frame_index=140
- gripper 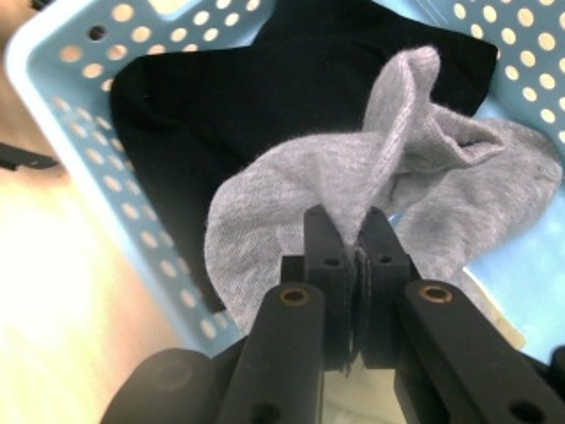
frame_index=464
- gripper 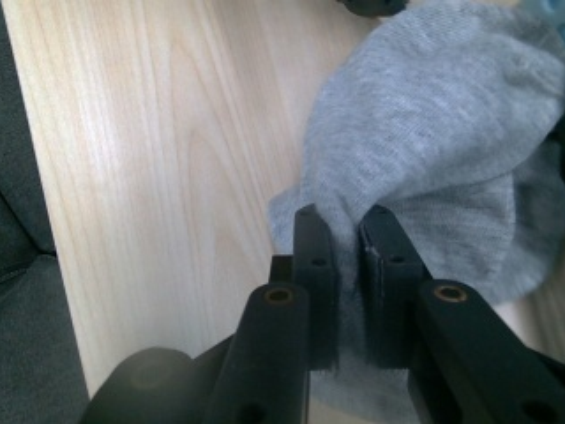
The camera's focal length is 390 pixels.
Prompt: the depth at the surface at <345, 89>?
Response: 0.119 meters.

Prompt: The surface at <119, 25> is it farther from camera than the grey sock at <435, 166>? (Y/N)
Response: Y.

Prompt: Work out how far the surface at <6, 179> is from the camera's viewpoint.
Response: 0.271 meters.

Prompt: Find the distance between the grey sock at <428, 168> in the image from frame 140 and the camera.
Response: 0.128 meters.

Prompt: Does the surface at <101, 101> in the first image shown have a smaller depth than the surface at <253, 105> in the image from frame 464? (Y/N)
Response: N.

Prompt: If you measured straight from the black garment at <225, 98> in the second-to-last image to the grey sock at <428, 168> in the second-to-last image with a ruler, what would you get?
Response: 0.143 meters.

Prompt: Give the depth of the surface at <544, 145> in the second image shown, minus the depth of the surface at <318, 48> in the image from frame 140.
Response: -0.101 meters.

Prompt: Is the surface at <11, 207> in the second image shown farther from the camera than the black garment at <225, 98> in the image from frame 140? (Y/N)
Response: Y.

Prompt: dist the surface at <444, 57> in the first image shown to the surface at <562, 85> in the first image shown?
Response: 0.061 meters.

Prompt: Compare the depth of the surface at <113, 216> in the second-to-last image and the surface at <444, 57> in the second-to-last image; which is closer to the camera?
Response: The surface at <113, 216> in the second-to-last image.

